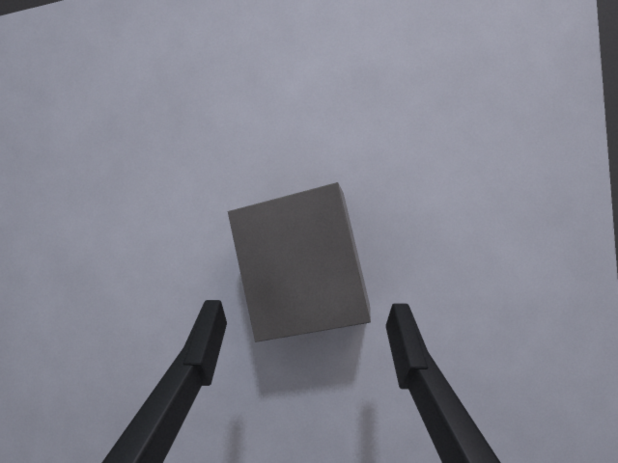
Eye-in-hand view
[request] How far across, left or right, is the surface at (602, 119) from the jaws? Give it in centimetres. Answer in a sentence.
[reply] Relative to the jaws, the side-to-side position of the surface at (602, 119) is 18.2 cm to the right.
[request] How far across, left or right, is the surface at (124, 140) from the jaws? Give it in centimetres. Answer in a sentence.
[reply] Relative to the jaws, the side-to-side position of the surface at (124, 140) is 15.7 cm to the left.
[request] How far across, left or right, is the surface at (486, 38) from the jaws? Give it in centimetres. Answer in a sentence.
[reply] Relative to the jaws, the side-to-side position of the surface at (486, 38) is 11.8 cm to the right.
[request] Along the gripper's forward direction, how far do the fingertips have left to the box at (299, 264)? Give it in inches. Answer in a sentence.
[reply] Counting only the direction the gripper points, the box at (299, 264) is ahead of the jaw tips by 1.3 in.
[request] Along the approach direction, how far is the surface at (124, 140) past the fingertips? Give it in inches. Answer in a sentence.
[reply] The forward distance from the fingertips along the gripper's pointing direction to the surface at (124, 140) is 6.0 in.
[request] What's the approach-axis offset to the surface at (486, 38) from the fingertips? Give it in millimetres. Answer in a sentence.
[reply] The forward distance from the fingertips along the gripper's pointing direction to the surface at (486, 38) is 146 mm.
